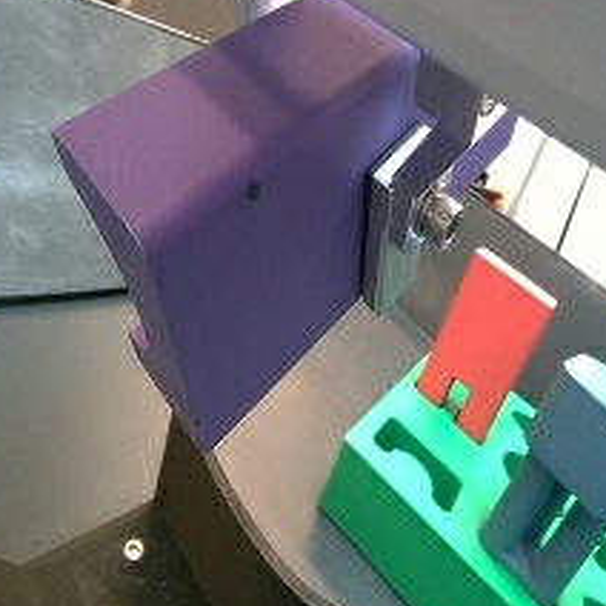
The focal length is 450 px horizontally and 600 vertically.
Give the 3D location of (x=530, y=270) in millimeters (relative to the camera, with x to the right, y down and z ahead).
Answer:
(271, -29, 522)

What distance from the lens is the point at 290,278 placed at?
11.7 centimetres

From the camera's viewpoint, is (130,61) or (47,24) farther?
(130,61)

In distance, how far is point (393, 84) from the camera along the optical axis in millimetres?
115

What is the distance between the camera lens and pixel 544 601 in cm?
25.1

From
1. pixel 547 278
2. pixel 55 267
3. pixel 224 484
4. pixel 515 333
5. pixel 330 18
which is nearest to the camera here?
pixel 330 18

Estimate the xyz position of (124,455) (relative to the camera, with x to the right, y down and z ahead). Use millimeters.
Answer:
(-112, 73, 282)

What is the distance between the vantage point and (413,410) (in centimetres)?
35.0

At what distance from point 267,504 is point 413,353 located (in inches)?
11.77

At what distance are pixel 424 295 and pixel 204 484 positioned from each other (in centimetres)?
43.5

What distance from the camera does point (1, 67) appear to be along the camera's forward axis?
357 millimetres

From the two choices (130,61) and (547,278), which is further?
(547,278)

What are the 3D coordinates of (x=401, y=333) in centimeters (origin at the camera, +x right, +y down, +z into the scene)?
(12.7, 2.9, 57.0)

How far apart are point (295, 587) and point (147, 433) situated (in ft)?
0.505

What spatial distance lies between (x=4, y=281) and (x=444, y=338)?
33.4 cm

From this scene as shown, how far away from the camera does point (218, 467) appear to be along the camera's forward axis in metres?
0.224

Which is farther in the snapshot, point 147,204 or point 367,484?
point 367,484

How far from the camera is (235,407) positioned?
122mm

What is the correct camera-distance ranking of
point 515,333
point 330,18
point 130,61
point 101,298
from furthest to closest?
point 130,61 → point 101,298 → point 515,333 → point 330,18

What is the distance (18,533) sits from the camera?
0.226 meters

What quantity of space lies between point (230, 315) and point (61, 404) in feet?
0.775

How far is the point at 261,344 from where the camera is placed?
119 millimetres

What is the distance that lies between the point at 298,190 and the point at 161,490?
0.194 m
